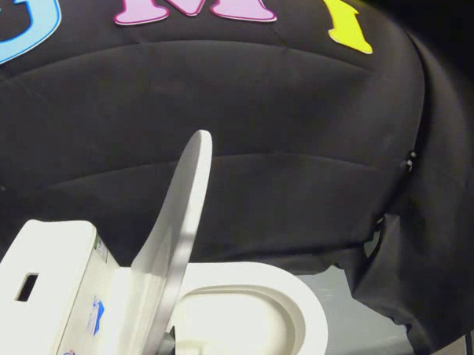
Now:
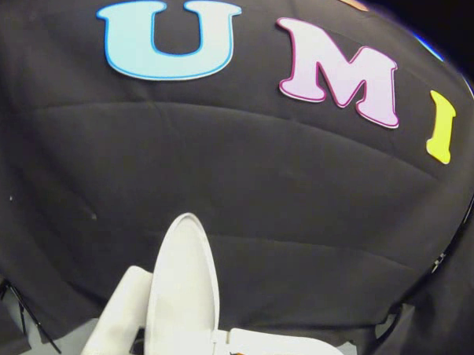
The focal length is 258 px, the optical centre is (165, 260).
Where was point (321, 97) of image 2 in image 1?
[165, 14]
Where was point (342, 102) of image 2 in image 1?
[191, 11]
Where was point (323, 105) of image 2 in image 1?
[170, 20]
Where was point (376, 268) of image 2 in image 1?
[326, 178]
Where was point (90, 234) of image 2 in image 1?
[11, 205]
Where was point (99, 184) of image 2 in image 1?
out of view
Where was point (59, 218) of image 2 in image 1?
out of view
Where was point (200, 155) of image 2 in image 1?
[63, 105]
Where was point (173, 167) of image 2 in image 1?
[45, 123]
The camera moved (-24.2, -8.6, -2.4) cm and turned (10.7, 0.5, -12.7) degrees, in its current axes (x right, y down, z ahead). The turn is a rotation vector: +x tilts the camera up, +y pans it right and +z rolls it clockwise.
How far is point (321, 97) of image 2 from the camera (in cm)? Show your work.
Match in image 1: (165, 14)
Lens distortion: too large to triangulate
Depth ~ 39.1 cm
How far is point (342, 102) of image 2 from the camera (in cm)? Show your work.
Match in image 1: (191, 11)
Lens distortion: too large to triangulate
Depth ~ 38.4 cm
